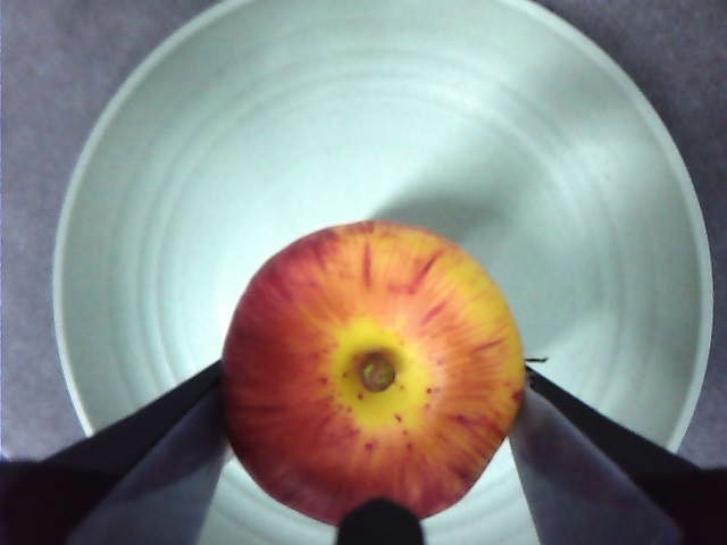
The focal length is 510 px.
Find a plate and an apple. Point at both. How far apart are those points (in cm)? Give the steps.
Plate: pixel (375, 126), depth ≈ 17.2 cm
Apple: pixel (374, 368), depth ≈ 9.9 cm
Difference across the image ≈ 6.7 cm
Depth difference = 17.2 − 9.9 = 7.3 cm
Total distance = √(difference across the image² + depth difference²) = √(6.7² + 7.3²) = 9.9 cm
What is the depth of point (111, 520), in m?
0.072
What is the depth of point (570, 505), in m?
0.093
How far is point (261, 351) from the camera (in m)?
0.100
